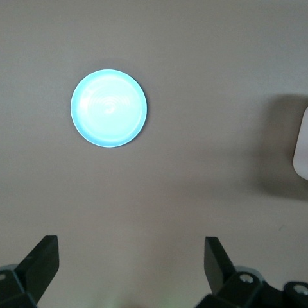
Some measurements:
The span of the light blue plate at (109, 108) from edge to edge is 0.186 m.
The light blue plate at (109, 108) appears at a camera distance of 0.611 m.
